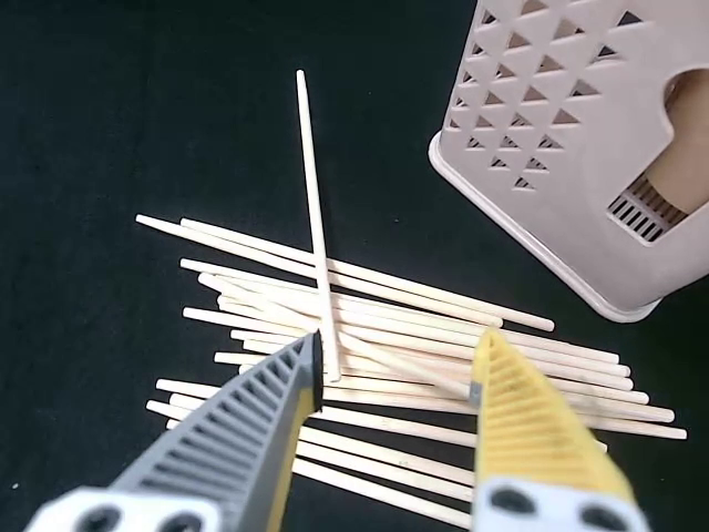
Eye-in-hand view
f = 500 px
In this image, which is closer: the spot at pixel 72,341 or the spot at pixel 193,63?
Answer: spot at pixel 72,341
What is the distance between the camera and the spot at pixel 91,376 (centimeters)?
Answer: 23.3
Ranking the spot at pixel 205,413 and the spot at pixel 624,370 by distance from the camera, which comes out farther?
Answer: spot at pixel 624,370
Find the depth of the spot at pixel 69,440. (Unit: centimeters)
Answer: 22.1
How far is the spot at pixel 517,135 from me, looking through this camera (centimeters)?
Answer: 21.9
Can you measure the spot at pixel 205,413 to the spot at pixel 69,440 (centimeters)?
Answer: 16.3
